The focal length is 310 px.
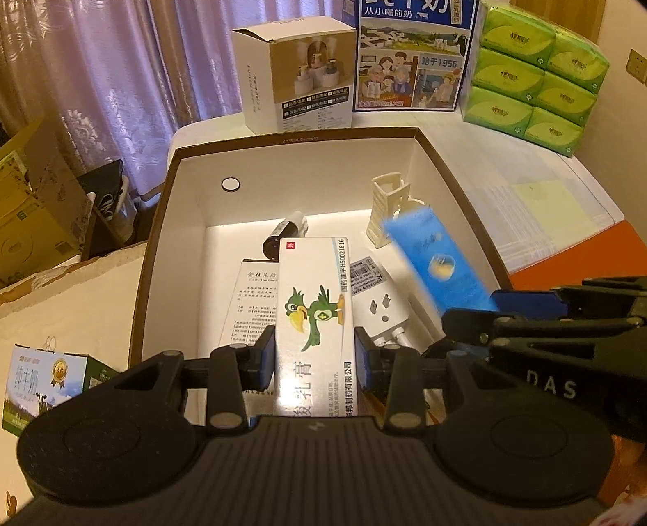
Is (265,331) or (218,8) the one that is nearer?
(265,331)

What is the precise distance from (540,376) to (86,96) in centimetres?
159.1

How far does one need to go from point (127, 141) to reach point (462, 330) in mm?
1580

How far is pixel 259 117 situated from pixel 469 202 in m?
0.33

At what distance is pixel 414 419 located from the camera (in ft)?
0.20

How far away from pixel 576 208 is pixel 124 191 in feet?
5.16

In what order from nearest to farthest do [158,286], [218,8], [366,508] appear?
[366,508] < [158,286] < [218,8]

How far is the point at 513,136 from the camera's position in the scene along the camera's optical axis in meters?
0.50

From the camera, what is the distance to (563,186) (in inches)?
16.46

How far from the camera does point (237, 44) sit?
0.34m

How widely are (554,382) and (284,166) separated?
0.29 m

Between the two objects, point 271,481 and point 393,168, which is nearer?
point 271,481

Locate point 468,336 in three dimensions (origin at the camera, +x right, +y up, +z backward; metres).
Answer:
(0.074, -0.038, -0.141)

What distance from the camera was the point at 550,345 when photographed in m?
0.08

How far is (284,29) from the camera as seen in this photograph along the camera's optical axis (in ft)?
1.00

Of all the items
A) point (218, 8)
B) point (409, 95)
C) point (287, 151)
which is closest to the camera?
point (287, 151)

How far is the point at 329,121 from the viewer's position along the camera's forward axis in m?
0.43

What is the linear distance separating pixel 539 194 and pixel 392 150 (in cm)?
30.4

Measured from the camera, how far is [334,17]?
1019 mm

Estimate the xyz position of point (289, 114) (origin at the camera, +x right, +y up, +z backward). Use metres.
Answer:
(-0.046, 0.201, -0.378)

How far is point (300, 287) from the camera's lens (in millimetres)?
152

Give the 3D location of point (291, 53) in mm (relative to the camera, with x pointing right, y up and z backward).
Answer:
(-38, 255, -308)

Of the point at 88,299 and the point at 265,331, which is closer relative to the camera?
the point at 265,331
